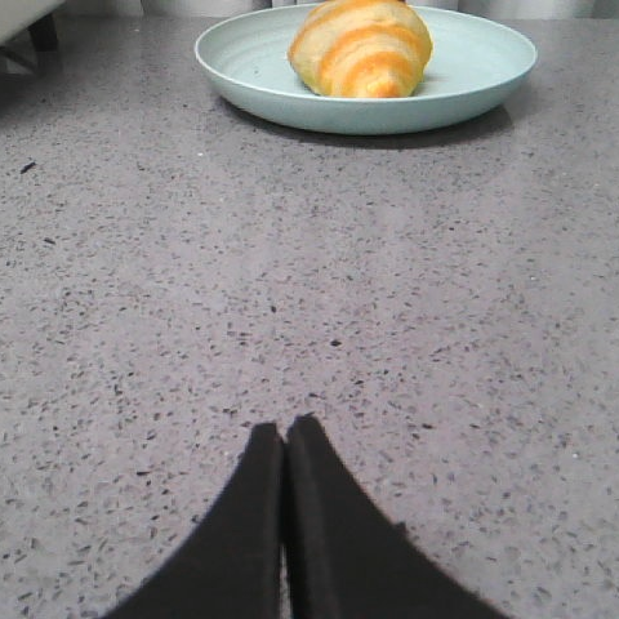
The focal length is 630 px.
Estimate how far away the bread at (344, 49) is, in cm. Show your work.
Physical span ~ 8.4 cm
Edges: (289, 49), (431, 49)
Span in the image = 431 - 289 = 142 px
Depth = focal length * physical span / span in the image = 630 * 8.4 / 142 = 37.3 cm
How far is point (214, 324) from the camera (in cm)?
21.4
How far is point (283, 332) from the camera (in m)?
0.211
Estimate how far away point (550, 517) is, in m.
0.155
